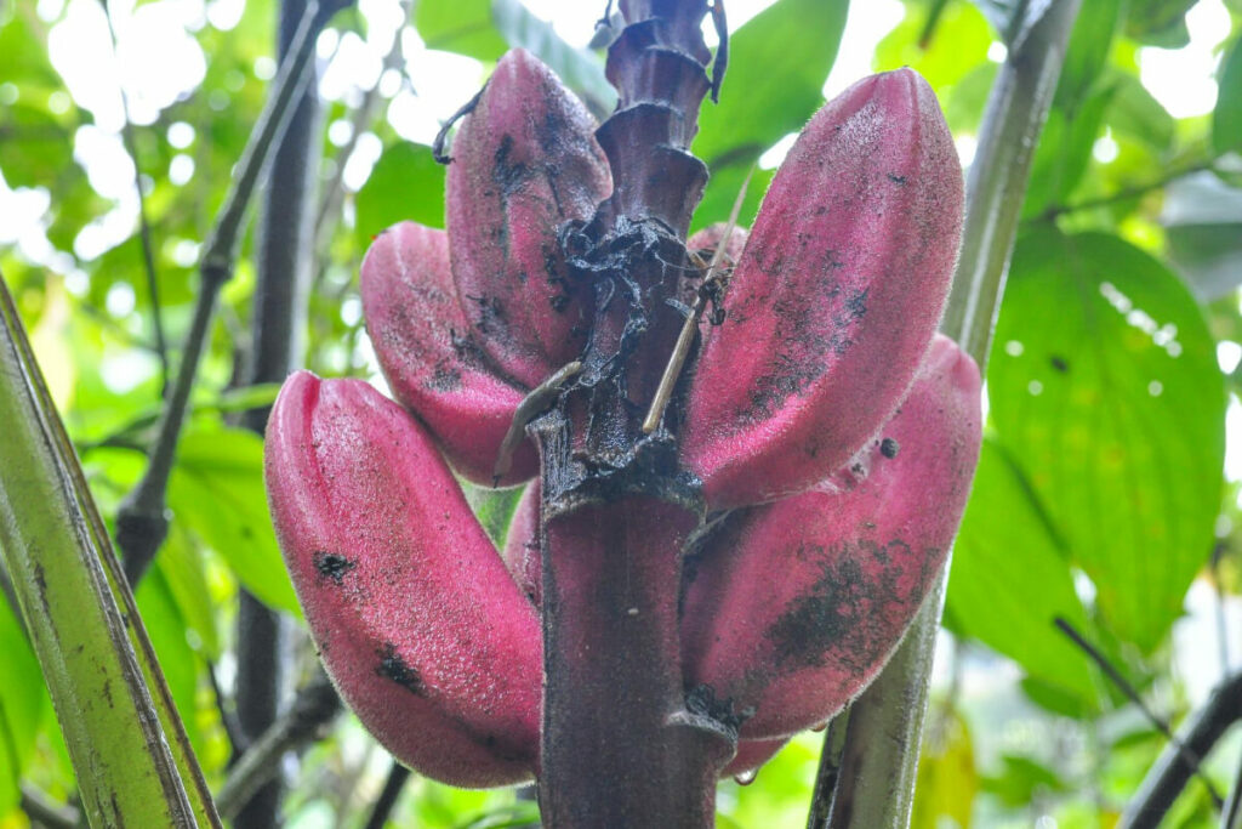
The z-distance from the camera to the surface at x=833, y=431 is 323 millimeters.
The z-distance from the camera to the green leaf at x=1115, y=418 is 583 millimeters.
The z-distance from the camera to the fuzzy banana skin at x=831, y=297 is 324 millimeters.
